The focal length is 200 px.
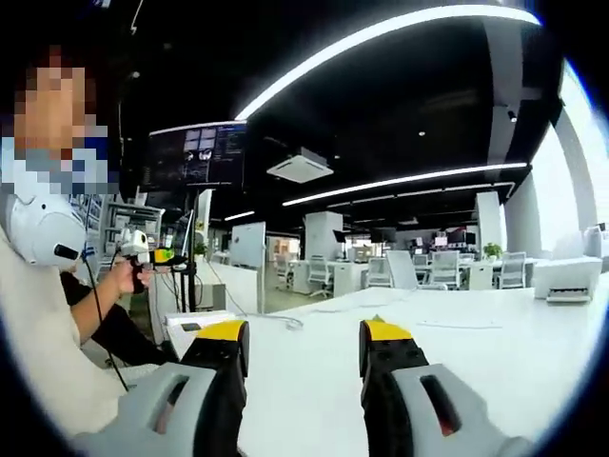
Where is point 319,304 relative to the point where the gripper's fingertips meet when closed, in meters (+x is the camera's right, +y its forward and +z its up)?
(0.053, 0.686, -0.254)

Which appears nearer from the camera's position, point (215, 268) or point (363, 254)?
point (215, 268)

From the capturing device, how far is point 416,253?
4789mm

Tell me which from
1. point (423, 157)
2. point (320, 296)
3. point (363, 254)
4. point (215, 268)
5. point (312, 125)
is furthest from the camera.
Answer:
point (363, 254)

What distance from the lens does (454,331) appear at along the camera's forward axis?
0.382 metres

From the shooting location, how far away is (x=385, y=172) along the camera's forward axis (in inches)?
155.38

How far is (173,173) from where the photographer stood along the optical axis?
82.1 cm

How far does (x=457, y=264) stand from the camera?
233.1 cm

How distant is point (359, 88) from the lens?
6.107 ft

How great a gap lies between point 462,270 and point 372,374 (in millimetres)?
3442

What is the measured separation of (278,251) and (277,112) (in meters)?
3.536

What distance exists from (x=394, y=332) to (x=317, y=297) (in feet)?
13.962

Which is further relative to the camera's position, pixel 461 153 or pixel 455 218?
pixel 455 218

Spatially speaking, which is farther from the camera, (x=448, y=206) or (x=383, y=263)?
(x=448, y=206)

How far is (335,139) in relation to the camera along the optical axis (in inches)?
117.53

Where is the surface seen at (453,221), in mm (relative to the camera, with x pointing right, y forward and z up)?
(4089, 4380, 280)

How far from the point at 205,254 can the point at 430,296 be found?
3151 millimetres

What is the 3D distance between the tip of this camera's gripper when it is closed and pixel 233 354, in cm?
7.1

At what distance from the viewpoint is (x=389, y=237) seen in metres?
4.256

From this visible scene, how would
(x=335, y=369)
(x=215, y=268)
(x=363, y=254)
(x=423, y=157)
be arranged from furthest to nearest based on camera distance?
(x=363, y=254)
(x=423, y=157)
(x=215, y=268)
(x=335, y=369)

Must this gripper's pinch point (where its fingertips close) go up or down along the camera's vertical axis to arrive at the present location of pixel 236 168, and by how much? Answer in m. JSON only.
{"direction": "up", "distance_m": 0.353}

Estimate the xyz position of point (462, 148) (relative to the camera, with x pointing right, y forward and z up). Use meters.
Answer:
(2.870, 2.535, 1.510)

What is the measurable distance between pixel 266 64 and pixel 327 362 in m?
2.364

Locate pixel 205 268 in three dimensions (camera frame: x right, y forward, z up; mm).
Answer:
(-1216, 2227, -448)

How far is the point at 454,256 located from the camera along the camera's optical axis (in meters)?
2.401

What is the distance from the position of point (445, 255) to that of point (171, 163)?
3422mm

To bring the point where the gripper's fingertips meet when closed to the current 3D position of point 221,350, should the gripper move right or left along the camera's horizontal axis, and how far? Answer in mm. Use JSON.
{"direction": "left", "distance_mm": 48}
